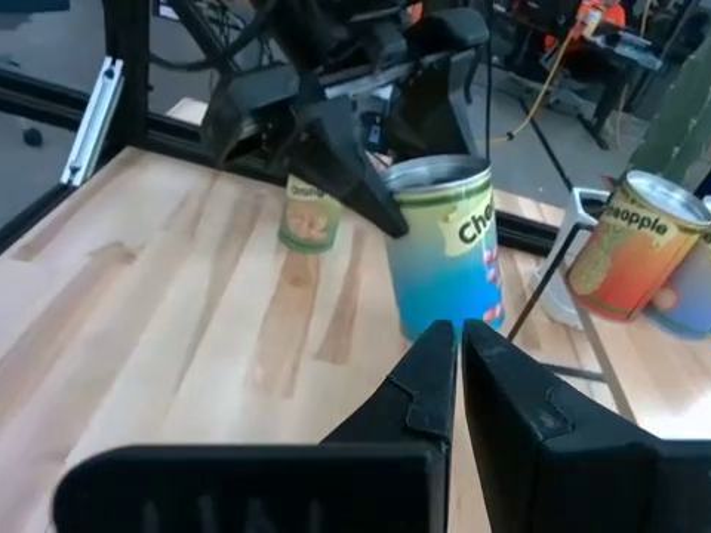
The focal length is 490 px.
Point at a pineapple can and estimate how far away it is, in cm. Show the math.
Pixel: (313, 209)
Opposite edges: (283, 210), (336, 225)
Apparent size = sqrt((336 - 283)**2 + (225 - 210)**2) = 55 px
True size ~ 6.0 cm
Distance = focal length * true size / apparent size = 490 * 6.0 / 55 = 53.5 cm
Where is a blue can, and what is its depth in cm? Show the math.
Pixel: (445, 256)
Opposite edges: (386, 252), (497, 239)
Apparent size = sqrt((497 - 386)**2 + (252 - 239)**2) = 112 px
True size ~ 6.2 cm
Distance = focal length * true size / apparent size = 490 * 6.2 / 112 = 27.1 cm
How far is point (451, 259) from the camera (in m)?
0.26
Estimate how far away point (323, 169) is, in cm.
24.3
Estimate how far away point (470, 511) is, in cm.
37.6
